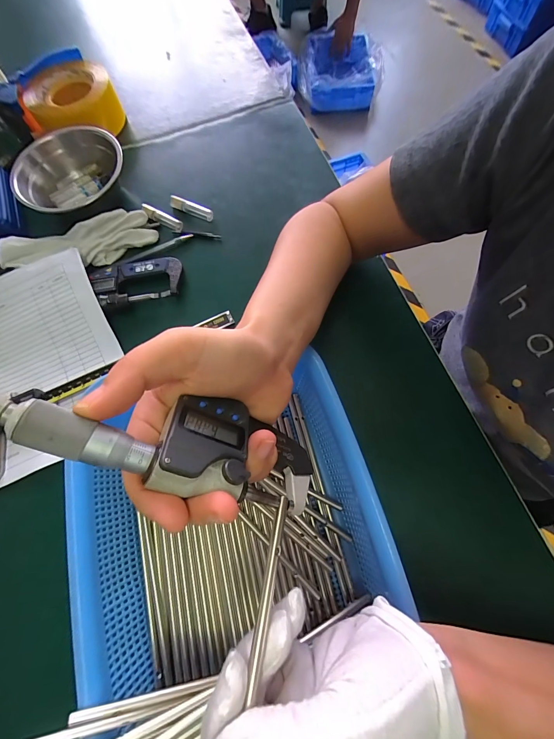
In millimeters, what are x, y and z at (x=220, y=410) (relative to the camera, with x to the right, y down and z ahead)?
(-31, 22, 167)

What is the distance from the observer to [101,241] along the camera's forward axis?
0.356 meters

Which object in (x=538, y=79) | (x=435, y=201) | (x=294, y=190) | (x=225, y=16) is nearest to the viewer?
(x=538, y=79)

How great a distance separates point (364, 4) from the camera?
1366mm

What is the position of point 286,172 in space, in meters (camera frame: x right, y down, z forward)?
(0.012, -0.253, 0.398)

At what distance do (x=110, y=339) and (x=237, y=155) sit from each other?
29.5 cm

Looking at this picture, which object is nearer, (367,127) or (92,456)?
(92,456)

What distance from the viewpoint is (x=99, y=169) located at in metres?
0.394

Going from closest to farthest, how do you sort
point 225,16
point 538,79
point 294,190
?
point 538,79, point 294,190, point 225,16

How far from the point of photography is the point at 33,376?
32.9 centimetres

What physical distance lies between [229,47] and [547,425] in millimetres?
667

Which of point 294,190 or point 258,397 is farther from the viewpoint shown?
point 294,190

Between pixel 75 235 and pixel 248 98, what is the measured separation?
32.3 cm

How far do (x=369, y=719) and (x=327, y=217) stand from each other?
0.310m

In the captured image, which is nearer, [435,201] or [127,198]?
[435,201]

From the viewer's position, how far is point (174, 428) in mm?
143

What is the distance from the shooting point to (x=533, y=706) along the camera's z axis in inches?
5.96

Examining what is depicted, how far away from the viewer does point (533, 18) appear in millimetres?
1201

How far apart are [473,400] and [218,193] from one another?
1.295 feet

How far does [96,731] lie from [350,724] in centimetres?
16.8

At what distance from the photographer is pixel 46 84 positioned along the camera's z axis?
0.401m

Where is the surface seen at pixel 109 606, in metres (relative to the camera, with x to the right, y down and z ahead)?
(-0.120, 0.170, 0.221)

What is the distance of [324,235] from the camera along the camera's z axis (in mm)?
267
